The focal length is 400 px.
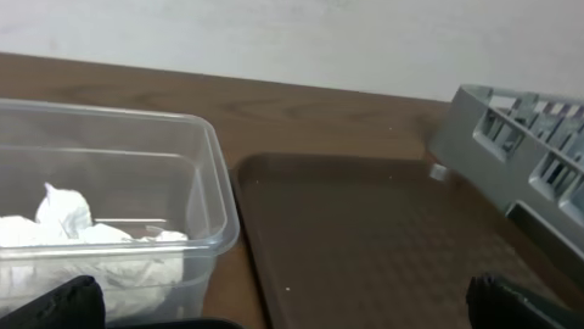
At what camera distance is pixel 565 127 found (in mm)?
623

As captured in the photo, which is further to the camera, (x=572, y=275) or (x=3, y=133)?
(x=572, y=275)

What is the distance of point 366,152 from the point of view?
520 millimetres

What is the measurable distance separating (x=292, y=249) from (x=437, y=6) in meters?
0.52

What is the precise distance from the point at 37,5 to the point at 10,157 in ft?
1.04

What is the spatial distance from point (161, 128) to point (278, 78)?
38.2cm

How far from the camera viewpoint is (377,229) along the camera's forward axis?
0.39 metres

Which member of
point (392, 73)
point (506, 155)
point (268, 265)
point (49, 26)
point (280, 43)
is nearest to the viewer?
point (268, 265)

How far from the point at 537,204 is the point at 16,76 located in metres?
0.60

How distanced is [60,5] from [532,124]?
684 millimetres

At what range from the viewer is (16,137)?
10.20 inches

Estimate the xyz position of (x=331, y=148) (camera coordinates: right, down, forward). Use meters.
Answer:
(0.050, -0.021, 0.505)

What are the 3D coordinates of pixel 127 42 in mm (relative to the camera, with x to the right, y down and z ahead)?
(-229, -169, 537)

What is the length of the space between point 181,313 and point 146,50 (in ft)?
1.41

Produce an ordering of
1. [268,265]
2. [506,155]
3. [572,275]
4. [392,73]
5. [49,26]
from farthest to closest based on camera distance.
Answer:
[392,73], [49,26], [506,155], [572,275], [268,265]

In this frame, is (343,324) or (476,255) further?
(476,255)

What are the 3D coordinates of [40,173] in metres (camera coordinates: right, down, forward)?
(-0.180, 0.007, 0.277)

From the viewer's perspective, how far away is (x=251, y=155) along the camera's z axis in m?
0.42

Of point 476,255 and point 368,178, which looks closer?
point 476,255

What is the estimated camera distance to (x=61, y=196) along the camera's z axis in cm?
25.9

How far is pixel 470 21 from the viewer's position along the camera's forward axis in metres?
0.69

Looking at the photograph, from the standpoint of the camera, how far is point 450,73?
740 mm

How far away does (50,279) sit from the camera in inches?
7.06
